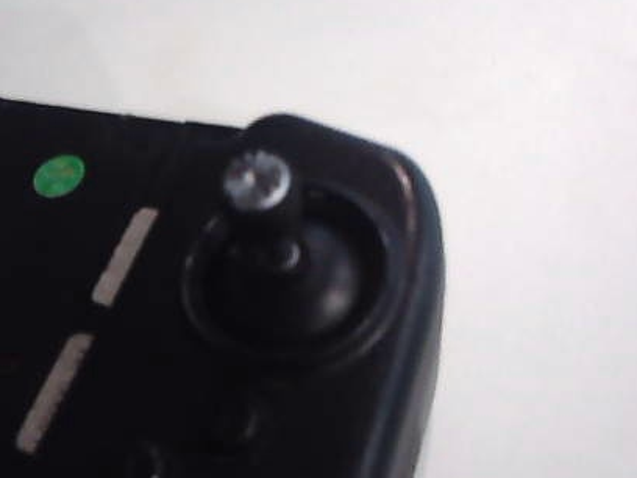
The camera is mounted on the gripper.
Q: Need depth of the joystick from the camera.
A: about 3.2 inches
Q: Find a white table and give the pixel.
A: 562,149
